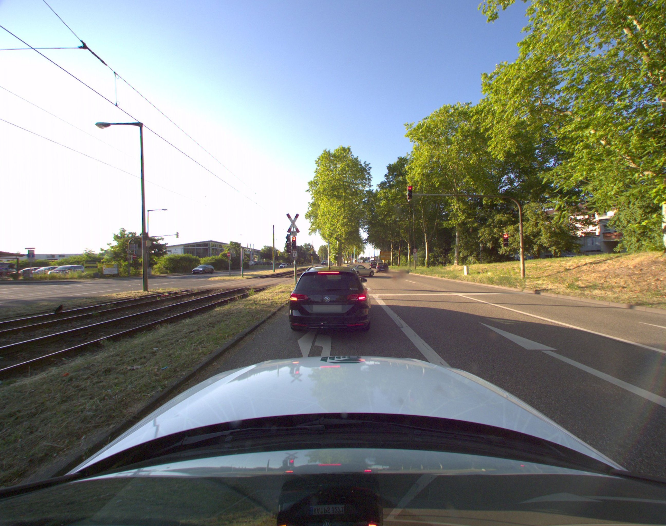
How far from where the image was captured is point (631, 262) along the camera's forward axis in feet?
39.0

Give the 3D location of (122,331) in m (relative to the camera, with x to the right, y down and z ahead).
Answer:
(-5.41, 1.73, 6.27)

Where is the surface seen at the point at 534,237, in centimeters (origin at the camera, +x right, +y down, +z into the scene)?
(2038, -250, 2579)

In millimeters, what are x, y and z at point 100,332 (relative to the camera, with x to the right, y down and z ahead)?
(-5862, 1742, 6145)

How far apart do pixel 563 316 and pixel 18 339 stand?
44.1ft

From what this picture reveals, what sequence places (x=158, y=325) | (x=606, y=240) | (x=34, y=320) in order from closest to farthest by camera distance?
(x=158, y=325) → (x=34, y=320) → (x=606, y=240)

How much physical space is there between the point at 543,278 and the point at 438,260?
3720 centimetres

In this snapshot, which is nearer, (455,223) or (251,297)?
(251,297)

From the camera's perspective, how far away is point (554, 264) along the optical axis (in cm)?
1621

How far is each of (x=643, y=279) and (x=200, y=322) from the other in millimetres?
16569

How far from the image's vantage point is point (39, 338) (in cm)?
567

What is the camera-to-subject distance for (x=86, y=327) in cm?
626

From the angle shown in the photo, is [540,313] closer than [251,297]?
Yes

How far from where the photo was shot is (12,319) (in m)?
7.88

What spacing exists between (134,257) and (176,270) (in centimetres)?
1244

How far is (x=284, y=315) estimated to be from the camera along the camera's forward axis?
7282 millimetres

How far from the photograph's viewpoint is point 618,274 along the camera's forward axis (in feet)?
37.6

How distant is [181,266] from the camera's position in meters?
48.3

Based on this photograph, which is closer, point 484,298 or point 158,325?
point 158,325

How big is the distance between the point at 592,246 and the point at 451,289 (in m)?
57.4

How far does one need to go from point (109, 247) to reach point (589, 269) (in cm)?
5377

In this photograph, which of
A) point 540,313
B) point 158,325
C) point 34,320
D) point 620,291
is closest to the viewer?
point 158,325

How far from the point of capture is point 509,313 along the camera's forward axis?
7123 millimetres
